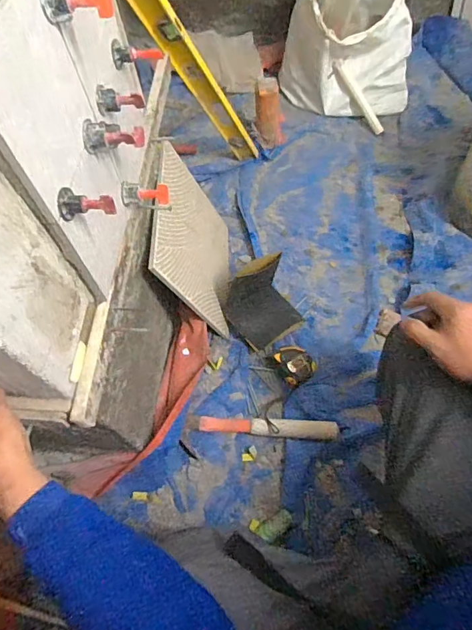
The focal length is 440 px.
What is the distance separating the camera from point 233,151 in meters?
1.162

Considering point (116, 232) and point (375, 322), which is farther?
point (375, 322)

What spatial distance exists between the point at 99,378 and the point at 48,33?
35.0cm

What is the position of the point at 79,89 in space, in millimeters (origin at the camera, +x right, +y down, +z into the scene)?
(-160, -230, 448)

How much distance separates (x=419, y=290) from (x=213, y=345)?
46.9 cm

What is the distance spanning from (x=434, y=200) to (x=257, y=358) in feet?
2.023

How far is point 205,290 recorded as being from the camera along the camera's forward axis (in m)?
0.883

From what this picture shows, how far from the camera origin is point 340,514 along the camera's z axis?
76.9 centimetres

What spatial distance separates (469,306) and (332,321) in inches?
17.39

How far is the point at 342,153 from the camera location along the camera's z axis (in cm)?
119.3

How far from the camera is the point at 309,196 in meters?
1.133

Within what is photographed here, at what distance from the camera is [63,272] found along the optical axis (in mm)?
466

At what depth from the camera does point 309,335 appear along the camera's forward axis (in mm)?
941

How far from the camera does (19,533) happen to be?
383 millimetres

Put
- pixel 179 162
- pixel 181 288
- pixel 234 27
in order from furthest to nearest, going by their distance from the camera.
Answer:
1. pixel 234 27
2. pixel 179 162
3. pixel 181 288

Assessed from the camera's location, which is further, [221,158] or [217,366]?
[221,158]

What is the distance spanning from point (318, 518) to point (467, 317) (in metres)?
0.457

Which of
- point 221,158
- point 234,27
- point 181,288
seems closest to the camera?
point 181,288

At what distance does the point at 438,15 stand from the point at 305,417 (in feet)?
4.199

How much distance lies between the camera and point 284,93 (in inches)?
50.17

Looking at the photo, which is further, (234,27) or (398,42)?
(234,27)

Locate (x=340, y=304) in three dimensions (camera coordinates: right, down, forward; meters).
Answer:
(0.230, -0.023, 0.969)

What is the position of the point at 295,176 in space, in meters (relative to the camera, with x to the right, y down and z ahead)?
(0.160, -0.371, 1.167)
